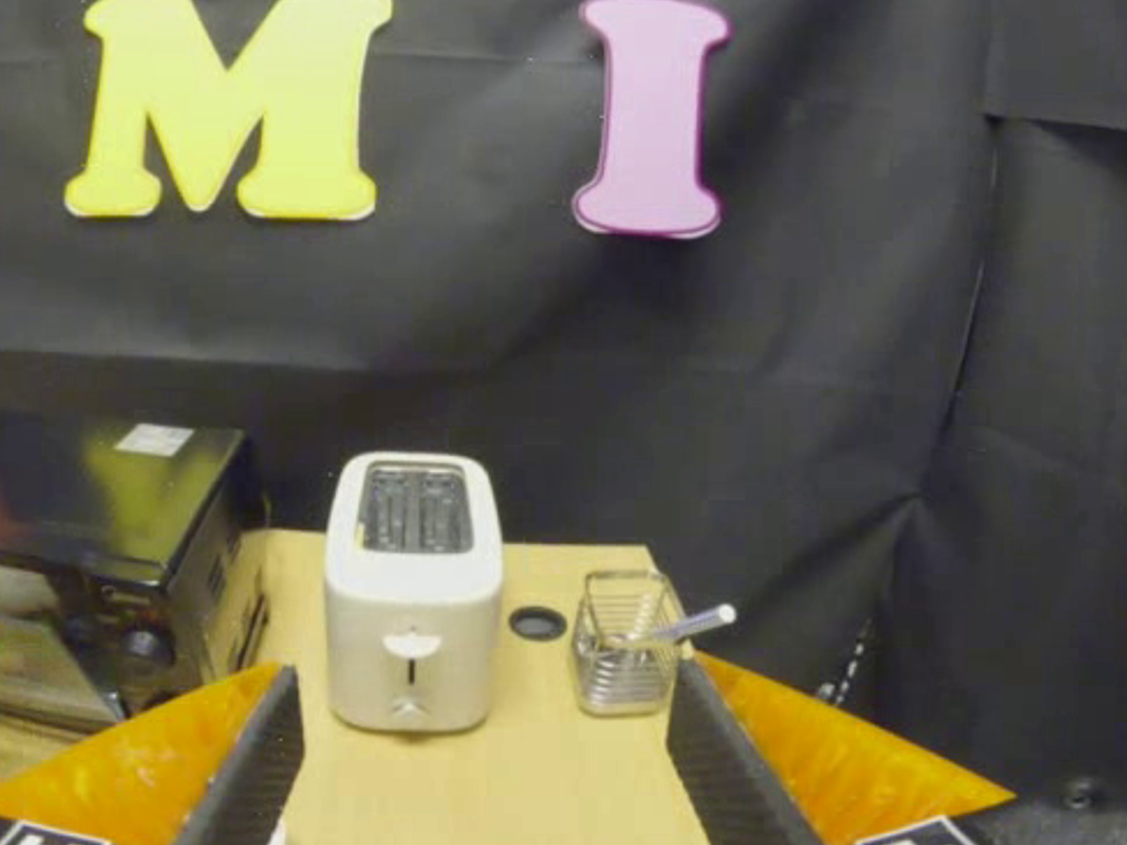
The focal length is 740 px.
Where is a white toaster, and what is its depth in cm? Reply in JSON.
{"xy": [410, 591], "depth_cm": 44.8}
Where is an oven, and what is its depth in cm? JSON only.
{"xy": [21, 545], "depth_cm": 38.0}
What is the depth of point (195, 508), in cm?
45.2
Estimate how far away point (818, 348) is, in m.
0.778
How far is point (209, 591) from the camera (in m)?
0.447
